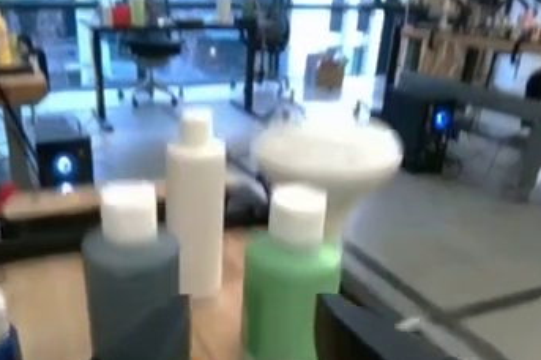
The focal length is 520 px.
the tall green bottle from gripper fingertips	13.7 centimeters
